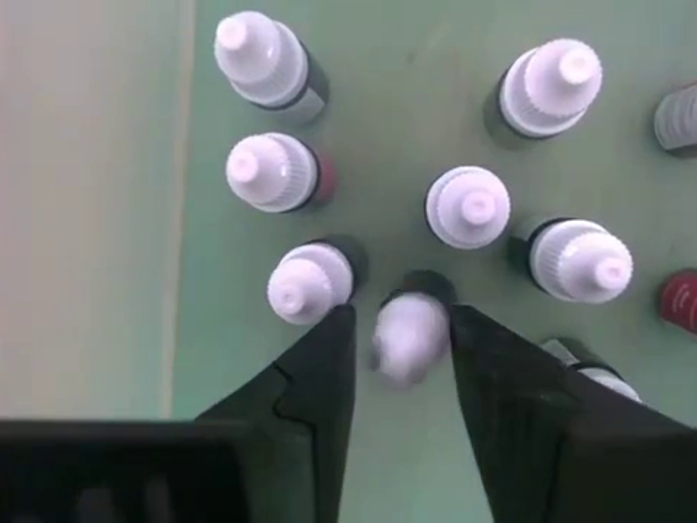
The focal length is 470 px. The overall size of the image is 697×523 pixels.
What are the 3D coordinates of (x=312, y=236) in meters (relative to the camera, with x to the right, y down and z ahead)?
(-0.011, -0.008, 0.141)

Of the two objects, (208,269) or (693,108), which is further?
(208,269)

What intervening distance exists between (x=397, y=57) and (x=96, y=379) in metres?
0.139

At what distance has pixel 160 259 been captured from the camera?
0.148 meters

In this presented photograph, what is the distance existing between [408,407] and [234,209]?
80 mm

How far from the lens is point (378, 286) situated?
0.139 m

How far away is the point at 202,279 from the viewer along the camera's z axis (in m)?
0.147

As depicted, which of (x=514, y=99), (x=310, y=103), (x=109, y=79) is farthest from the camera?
(x=109, y=79)

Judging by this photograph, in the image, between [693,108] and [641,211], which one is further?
[641,211]

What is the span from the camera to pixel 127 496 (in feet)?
0.121

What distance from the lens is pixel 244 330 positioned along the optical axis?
0.483ft

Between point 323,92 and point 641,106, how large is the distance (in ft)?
0.279

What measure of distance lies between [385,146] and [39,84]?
0.111 meters

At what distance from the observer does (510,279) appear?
133mm

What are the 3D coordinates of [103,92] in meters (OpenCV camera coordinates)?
(-0.075, -0.052, 0.145)

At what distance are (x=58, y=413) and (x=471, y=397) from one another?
0.142 meters

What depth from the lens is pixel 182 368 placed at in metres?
0.151

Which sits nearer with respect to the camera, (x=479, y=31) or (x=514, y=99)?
(x=514, y=99)

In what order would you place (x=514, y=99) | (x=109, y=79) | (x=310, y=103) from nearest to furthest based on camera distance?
(x=514, y=99)
(x=310, y=103)
(x=109, y=79)

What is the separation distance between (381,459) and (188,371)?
0.067 metres

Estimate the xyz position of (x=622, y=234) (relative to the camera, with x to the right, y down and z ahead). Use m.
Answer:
(0.075, -0.007, 0.128)

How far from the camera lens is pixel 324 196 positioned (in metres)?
0.129

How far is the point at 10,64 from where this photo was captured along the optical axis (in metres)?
0.150
